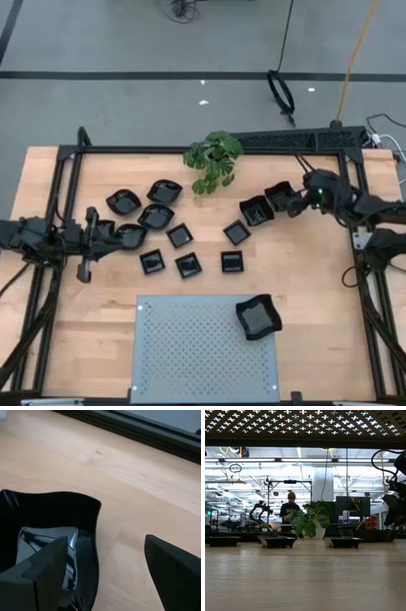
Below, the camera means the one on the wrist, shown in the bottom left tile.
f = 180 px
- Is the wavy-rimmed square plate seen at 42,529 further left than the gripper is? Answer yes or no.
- yes
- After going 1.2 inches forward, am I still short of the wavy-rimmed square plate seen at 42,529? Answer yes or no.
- yes
